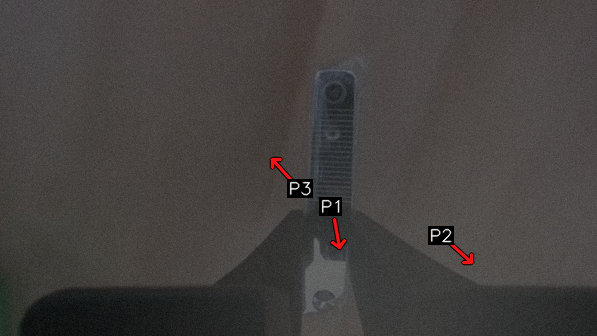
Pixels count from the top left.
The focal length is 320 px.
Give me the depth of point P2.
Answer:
138 mm
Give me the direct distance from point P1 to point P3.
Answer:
45 mm
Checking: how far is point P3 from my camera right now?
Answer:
122 mm
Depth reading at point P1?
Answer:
95 mm
